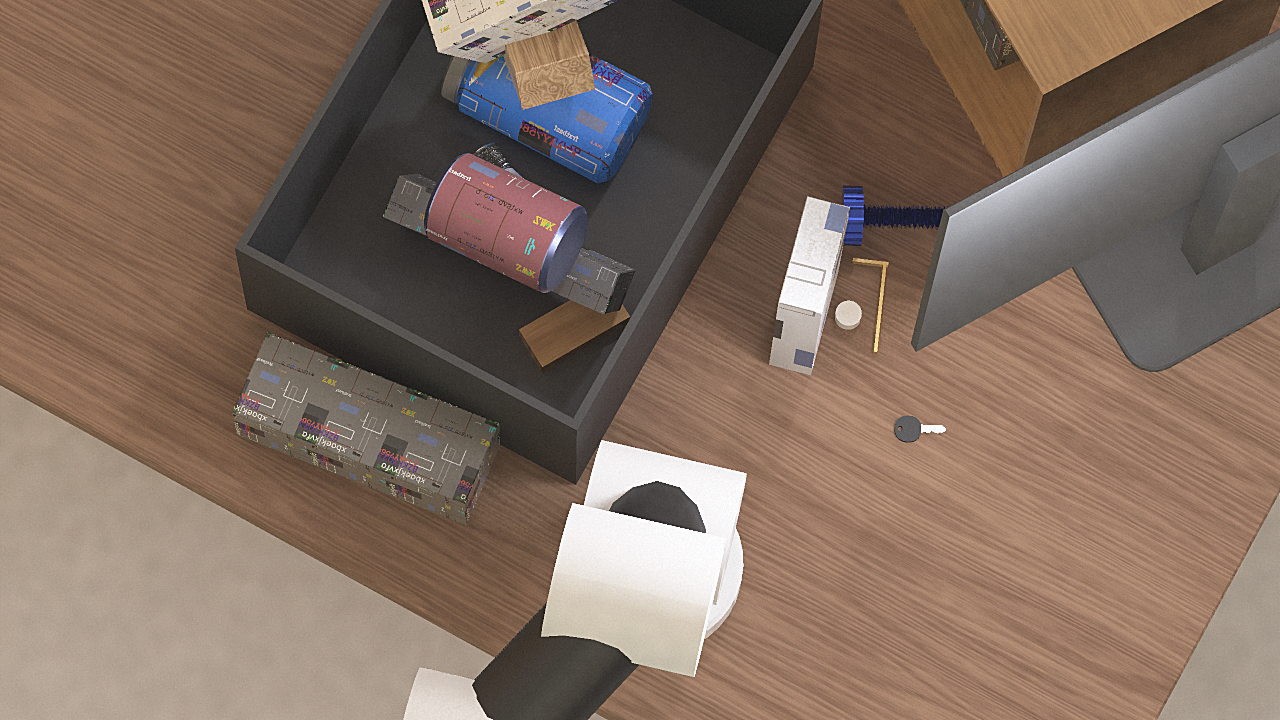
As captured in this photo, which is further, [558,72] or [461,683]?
[558,72]

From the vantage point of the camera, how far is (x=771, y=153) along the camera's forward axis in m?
4.200

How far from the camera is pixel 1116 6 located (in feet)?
13.007

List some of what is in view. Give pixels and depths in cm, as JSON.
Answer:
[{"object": "block", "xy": [568, 332], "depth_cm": 413.5}, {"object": "can", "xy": [505, 222], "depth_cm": 401.9}]

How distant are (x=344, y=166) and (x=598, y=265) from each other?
24.7 cm

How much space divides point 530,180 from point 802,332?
288 mm

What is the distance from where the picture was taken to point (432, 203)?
4.036 m

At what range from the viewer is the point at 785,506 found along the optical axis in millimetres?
4121

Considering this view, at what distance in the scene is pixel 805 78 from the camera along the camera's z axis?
13.816 ft

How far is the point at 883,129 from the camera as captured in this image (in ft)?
13.803

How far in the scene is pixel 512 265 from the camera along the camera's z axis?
402.7cm

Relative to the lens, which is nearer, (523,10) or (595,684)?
(595,684)

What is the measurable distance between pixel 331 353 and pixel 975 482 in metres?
0.523

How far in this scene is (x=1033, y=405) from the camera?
13.606 ft

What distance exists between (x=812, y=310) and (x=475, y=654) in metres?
0.878

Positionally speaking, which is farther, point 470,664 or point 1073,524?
point 470,664

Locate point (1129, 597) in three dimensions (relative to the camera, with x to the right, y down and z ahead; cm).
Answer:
(38.7, 18.8, 410.6)

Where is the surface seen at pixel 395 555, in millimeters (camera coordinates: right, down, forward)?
(-193, 154, 4106)
